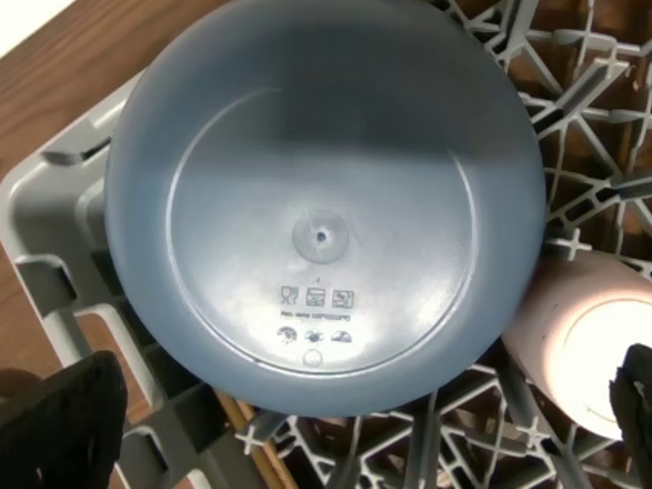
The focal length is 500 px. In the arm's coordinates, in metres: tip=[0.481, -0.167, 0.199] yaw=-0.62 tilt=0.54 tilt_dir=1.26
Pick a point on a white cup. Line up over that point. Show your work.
White cup: pixel (592, 311)
Going straight down, the gripper lands at: (409, 320)
Offset right in the image: about 0.067 m
Offset up in the image: about 0.006 m
Image right, in the arm's axes = (cos(yaw), sin(yaw)) = (cos(-0.62), sin(-0.62)) = (0.814, -0.581)
Image up, in the arm's axes = (-sin(yaw), cos(yaw)) = (0.581, 0.814)
Move = offset right * image right + offset up * image up = 0.067 * (0.814, -0.581) + 0.006 * (0.581, 0.814) = (0.058, -0.034) m
Target = tip + move = (0.481, -0.167) + (0.058, -0.034) = (0.539, -0.201) m
Distance to move = sqrt(0.058^2 + (-0.034)^2) = 0.067 m
Already lined up (within 0.02 m)? 0.067 >= 0.02, so no
